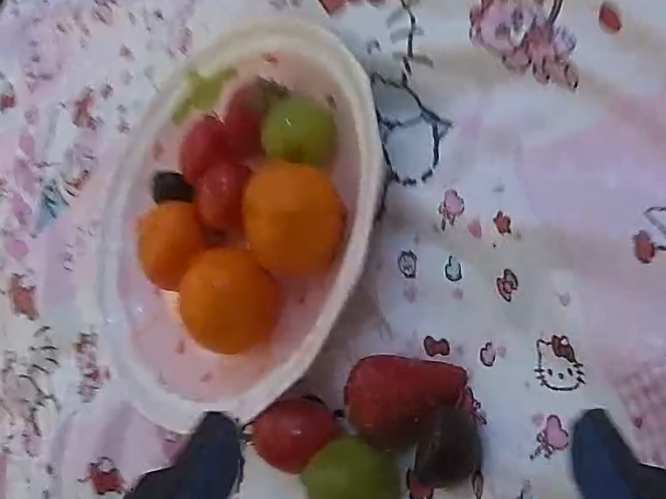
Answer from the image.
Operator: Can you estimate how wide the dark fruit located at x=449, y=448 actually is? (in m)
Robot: Edge to edge, the dark fruit located at x=449, y=448 spans 0.02 m.
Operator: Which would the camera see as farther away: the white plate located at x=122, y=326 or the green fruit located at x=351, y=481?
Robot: From the camera's viewpoint, the farther of the white plate located at x=122, y=326 and the green fruit located at x=351, y=481 is the white plate.
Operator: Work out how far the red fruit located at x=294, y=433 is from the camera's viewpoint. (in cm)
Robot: The depth of the red fruit located at x=294, y=433 is 18 cm.
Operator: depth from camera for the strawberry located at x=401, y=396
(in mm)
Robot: The strawberry located at x=401, y=396 sits 165 mm from the camera.
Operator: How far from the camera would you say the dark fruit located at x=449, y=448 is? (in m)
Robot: Looking through the camera, the dark fruit located at x=449, y=448 is about 0.15 m away.
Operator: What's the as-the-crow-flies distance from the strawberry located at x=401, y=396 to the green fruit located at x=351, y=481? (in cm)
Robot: From the strawberry located at x=401, y=396 to the green fruit located at x=351, y=481 it is 3 cm.
